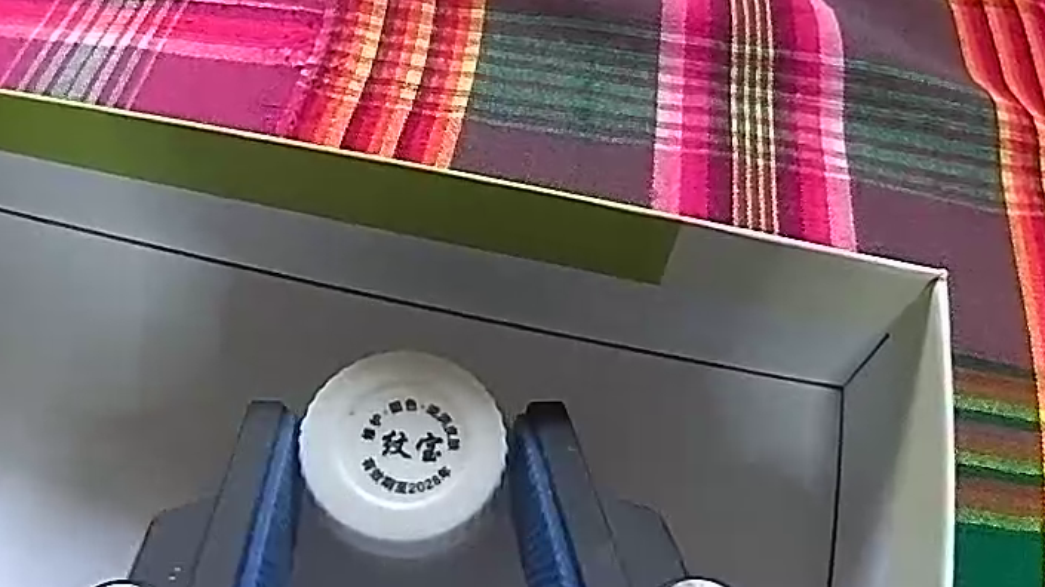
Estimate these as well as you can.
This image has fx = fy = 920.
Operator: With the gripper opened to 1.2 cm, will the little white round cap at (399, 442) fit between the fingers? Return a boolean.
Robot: false
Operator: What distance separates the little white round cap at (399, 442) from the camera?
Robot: 11.4 cm
